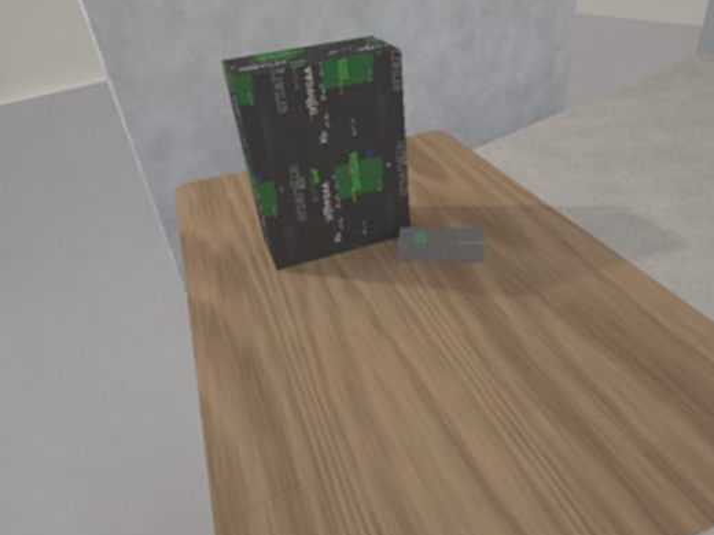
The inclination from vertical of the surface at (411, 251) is 0 deg.
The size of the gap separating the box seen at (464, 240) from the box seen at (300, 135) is 0.7 inches.
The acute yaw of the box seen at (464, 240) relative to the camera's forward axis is 76 deg.
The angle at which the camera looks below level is 34 deg.
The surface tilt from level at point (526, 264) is 0 deg.
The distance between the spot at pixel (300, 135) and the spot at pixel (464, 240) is 7.7 inches.
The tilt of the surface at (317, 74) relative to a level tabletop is 90 deg.
